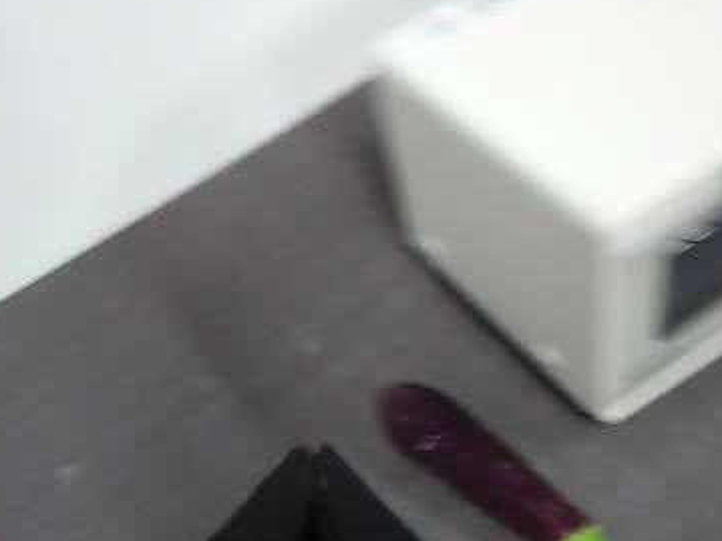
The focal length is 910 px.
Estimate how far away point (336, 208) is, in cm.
76.5
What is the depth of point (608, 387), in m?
0.525
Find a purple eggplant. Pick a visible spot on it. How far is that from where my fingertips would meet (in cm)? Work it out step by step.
Where the fingertips would meet: at (317, 512), depth ≈ 12.3 cm
Purple eggplant: at (427, 423), depth ≈ 56.9 cm
Ahead = object depth - fingertip depth = 56.9 - 12.3 = 44.6 cm
Right of the fingertips ≈ 7.2 cm
Down from the fingertips ≈ 5.1 cm
Total distance = √(ahead² + right² + down²) = √(44.6² + 7.2² + 5.1²) = 45.5 cm
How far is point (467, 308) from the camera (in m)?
0.666
